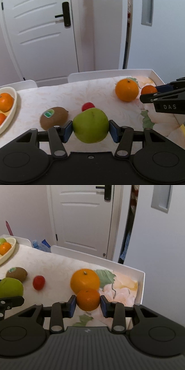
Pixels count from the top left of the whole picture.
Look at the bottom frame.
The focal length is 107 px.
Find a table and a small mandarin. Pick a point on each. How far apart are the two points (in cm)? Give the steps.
Table: at (57, 270), depth ≈ 27.3 cm
Small mandarin: at (88, 299), depth ≈ 12.7 cm
Offset across the image ≈ 8.9 cm
Depth offset = 27.3 - 12.7 = 14.6 cm
Straight-line distance = sqrt(offset across the image^2 + depth offset^2) = sqrt(8.9^2 + 14.6^2) = 17.1 cm
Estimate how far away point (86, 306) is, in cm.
12.7
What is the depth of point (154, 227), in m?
0.204
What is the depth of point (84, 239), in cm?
128.6
